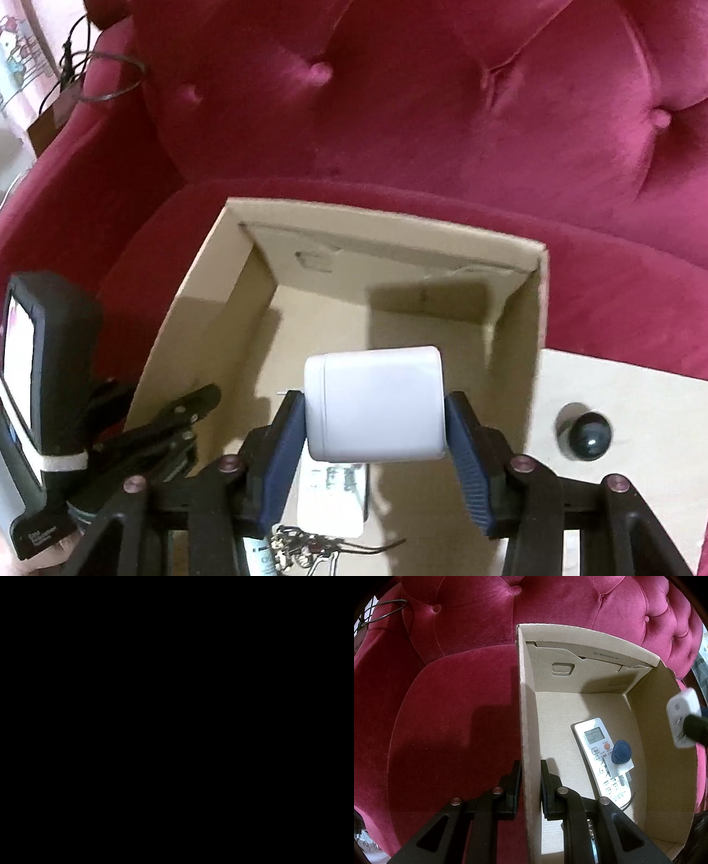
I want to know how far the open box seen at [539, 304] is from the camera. About 152 millimeters
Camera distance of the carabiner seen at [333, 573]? About 184 millimeters
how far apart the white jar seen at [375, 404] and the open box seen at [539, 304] About 102 millimeters
